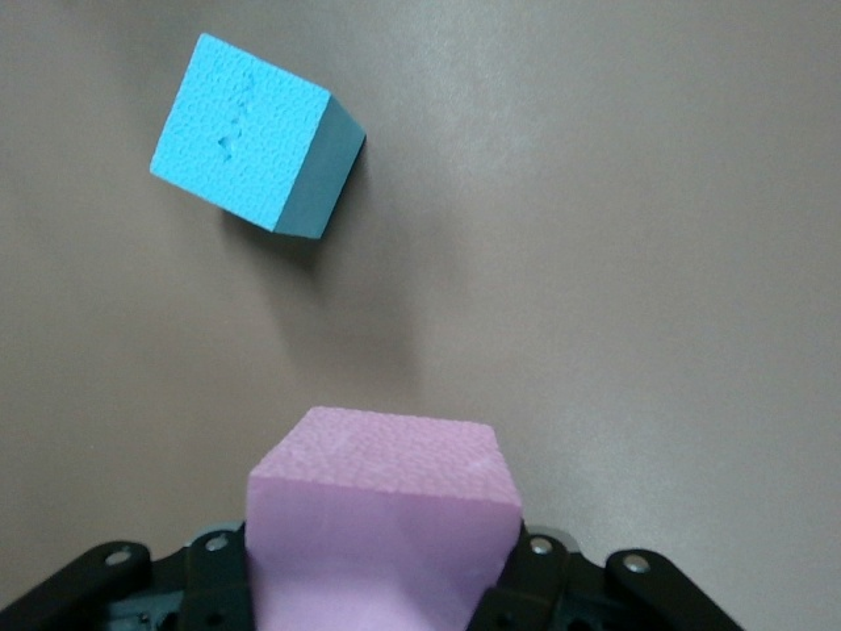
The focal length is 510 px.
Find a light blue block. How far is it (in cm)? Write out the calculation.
Location: (256, 133)
Edge pixels: (174, 102), (344, 182)
Span in pixels = √((344 - 174)² + (182 - 102)²) = 188 px
Physical span ≈ 8.0 cm
Depth = focal length · physical span / span in pixels = 510 · 8.0 / 188 = 21.7 cm
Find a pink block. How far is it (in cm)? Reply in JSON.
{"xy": [379, 527], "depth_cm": 10.7}
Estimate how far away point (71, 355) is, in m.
0.284
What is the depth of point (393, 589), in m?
0.109
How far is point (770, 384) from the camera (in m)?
0.255
